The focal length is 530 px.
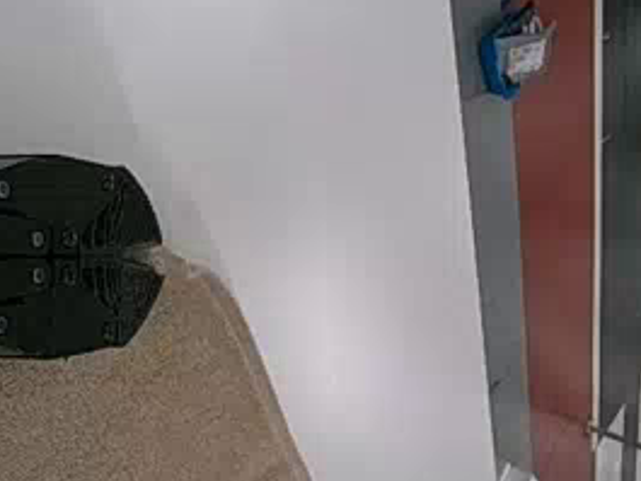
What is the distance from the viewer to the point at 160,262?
249mm

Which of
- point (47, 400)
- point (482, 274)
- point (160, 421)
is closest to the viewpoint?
point (47, 400)

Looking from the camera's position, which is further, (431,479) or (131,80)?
(431,479)

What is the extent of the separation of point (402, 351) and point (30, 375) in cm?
25.0

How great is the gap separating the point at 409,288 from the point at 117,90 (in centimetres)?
23.8

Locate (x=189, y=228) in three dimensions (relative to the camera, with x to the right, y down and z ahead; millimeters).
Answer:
(-64, -6, 259)

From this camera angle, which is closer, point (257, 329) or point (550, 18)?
point (257, 329)

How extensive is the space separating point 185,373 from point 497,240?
6.655 ft

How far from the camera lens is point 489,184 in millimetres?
2028

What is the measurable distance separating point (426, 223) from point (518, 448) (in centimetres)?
255.6

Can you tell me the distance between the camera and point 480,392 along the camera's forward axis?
466 mm

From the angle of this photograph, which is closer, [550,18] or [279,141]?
[279,141]

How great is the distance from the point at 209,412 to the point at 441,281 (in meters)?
0.21

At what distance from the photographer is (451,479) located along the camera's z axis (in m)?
0.46

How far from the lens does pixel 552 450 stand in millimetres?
2928

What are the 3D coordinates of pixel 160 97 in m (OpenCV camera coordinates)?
(-0.072, -0.064, 0.239)

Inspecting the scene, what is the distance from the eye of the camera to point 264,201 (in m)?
0.29

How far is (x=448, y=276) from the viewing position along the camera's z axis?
1.341 feet

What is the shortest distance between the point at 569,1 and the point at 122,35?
2.58 m

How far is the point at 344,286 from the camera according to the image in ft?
1.11

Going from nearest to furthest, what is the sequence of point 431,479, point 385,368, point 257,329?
point 257,329 < point 385,368 < point 431,479

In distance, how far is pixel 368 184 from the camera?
337 mm

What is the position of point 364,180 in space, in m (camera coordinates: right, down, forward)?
(0.028, -0.038, 0.333)
